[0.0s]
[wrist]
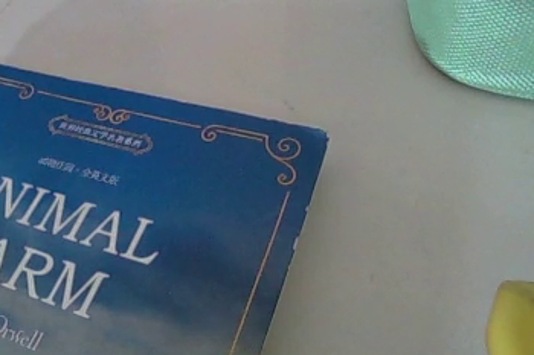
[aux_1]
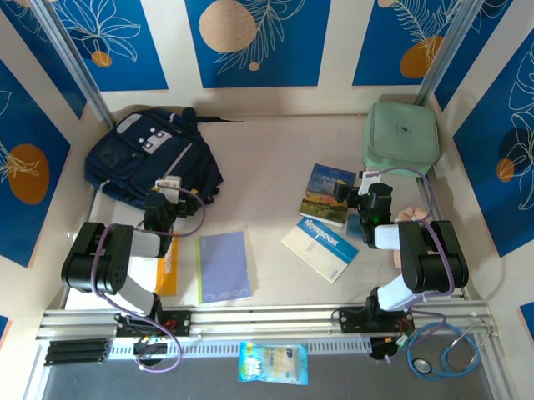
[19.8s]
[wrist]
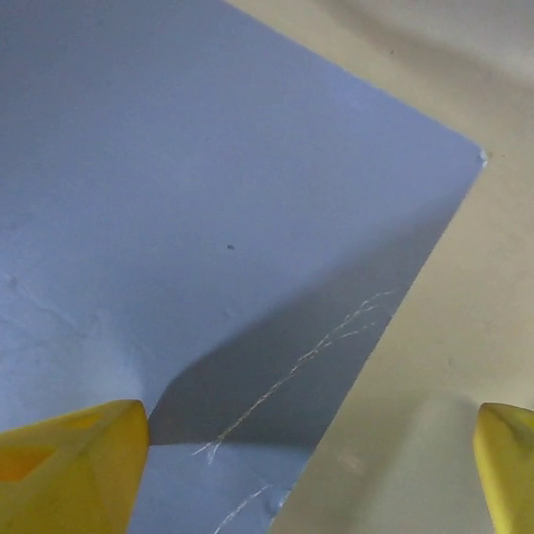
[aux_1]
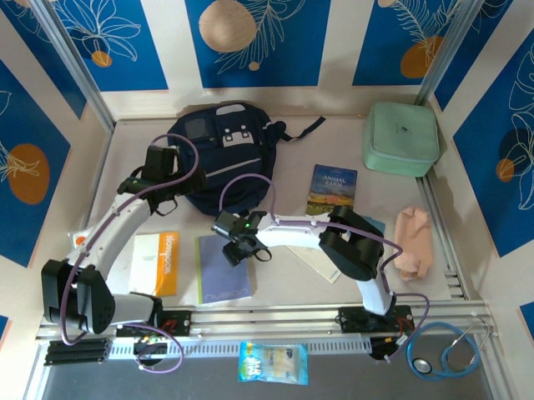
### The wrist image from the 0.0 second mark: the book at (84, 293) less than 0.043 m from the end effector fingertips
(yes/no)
No

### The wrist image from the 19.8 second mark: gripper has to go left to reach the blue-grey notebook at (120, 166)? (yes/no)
Yes

